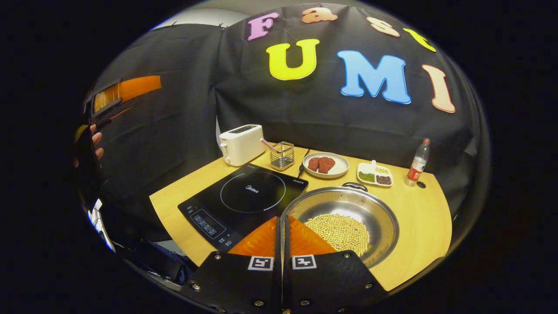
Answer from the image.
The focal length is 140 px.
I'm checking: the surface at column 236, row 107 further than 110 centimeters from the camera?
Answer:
No
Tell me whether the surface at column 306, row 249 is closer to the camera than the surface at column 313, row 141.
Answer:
Yes
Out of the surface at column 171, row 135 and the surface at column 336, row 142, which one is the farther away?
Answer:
surface at column 171, row 135
